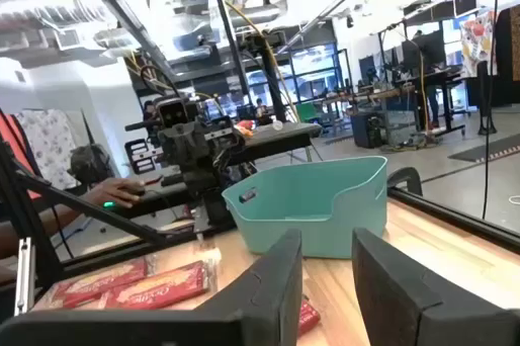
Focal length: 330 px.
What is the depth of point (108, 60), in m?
4.889
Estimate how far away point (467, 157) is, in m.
3.496
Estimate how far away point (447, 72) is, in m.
4.311
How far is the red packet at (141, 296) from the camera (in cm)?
48.1
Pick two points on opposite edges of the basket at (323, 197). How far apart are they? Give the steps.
True size ≈ 24.8 cm
Edge pixels: (235, 219), (385, 204)
Size in the image = √((385 − 235)² + (219 − 204)²) = 151 px
